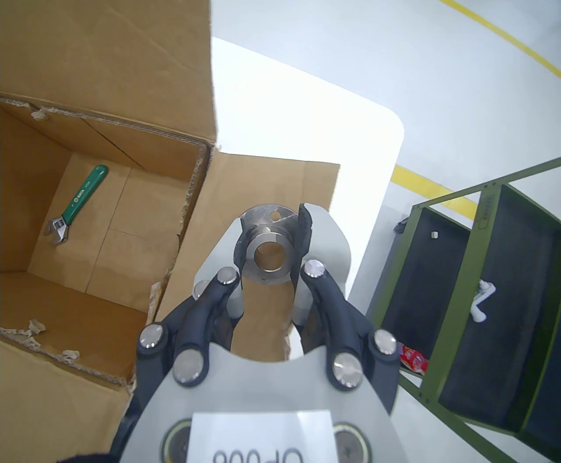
- the metal flange fitting located at [267, 255] camera range (cm): 13.3
- the spot at pixel [203, 249] depth estimate (cm): 17.9
- estimated 3D distance, the spot at pixel [428, 108] to the metal flange fitting located at [267, 255] (cm): 148.5
